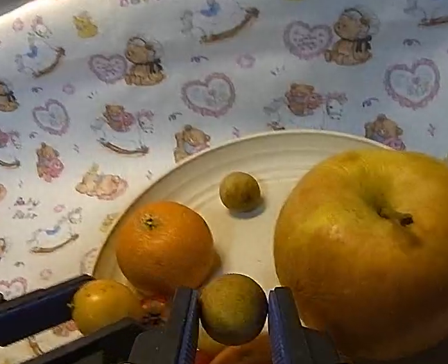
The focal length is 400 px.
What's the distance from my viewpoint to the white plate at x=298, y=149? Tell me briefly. Approximately 24.5 centimetres.
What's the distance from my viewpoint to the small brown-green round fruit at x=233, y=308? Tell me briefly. Approximately 11.4 centimetres.
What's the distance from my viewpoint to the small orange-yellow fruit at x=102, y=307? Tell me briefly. Approximately 14.8 centimetres.
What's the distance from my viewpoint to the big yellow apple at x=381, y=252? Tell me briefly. Approximately 11.0 centimetres.
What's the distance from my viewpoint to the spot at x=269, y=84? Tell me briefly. Approximately 24.3 centimetres.
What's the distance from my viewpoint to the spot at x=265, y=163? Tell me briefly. Approximately 25.0 centimetres.
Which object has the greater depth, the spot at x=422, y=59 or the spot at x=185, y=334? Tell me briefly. The farther one is the spot at x=422, y=59.
